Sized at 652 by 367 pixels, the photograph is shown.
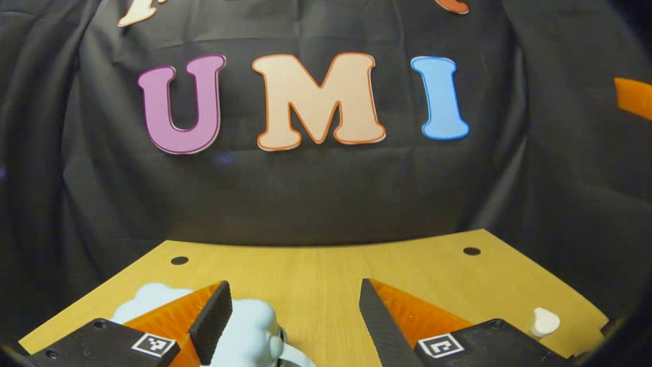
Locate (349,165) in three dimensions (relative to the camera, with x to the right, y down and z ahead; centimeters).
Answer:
(6.6, -5.7, 71.1)

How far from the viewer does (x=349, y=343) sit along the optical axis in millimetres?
352

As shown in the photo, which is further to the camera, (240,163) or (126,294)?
(240,163)

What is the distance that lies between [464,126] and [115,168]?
118.0 centimetres

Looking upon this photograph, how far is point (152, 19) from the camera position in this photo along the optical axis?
54.6 cm

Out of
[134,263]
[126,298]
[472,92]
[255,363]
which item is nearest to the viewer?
[255,363]

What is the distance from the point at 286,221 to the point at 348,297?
1.114 ft

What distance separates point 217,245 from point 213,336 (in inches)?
28.25

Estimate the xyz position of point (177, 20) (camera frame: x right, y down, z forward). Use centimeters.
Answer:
(-47.4, -61.5, 56.3)

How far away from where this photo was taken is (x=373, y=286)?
134mm

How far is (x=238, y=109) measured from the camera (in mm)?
651

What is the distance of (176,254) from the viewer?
63.9 cm

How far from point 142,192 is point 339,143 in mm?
677

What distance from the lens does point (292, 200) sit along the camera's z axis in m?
0.73

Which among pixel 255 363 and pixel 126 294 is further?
pixel 126 294

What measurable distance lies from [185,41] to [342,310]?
0.94 metres

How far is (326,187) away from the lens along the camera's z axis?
2.378 feet

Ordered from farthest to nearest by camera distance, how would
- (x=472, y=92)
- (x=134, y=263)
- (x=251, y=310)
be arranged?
1. (x=472, y=92)
2. (x=134, y=263)
3. (x=251, y=310)

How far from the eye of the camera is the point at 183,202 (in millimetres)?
710

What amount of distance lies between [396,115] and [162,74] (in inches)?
28.62

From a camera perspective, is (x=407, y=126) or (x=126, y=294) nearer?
(x=126, y=294)

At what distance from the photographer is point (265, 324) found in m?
0.26

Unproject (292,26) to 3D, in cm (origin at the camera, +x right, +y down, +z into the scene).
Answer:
(-8.6, -52.8, 61.2)
